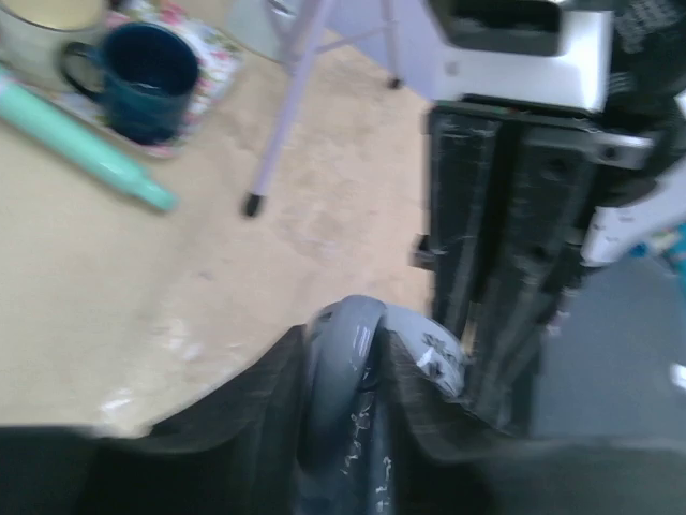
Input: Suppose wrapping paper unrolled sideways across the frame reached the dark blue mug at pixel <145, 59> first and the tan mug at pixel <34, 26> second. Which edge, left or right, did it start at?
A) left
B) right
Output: B) right
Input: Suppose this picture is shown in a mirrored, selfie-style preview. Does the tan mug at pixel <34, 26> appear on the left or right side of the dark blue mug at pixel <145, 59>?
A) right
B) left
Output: A) right
